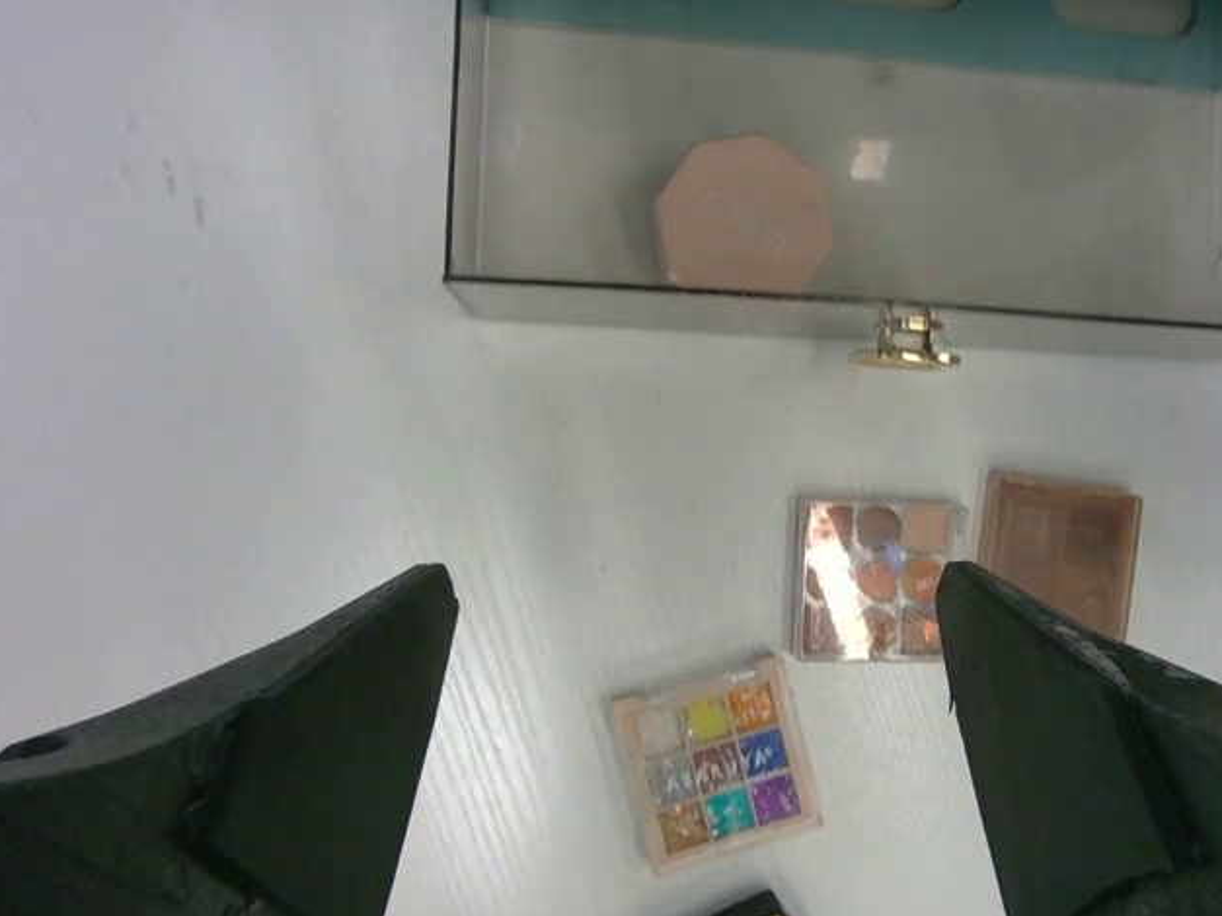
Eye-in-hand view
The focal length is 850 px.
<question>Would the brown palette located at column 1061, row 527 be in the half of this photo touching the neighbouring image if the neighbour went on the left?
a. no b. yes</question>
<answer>a</answer>
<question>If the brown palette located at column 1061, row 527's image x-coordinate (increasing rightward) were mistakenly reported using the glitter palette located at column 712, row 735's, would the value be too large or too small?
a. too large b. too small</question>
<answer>b</answer>
